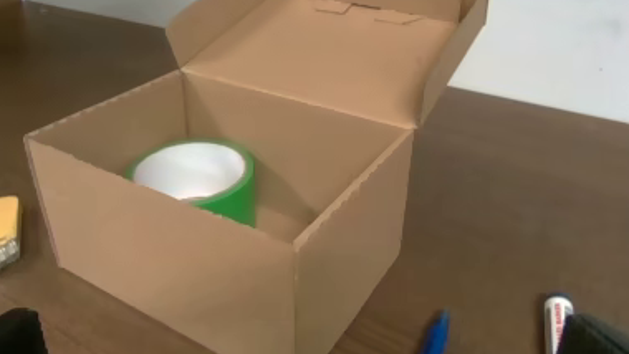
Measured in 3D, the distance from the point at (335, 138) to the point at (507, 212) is 16.2 centimeters.
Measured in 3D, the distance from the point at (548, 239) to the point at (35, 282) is 35.9 centimeters.
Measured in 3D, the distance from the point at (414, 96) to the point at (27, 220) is 30.5 centimeters.
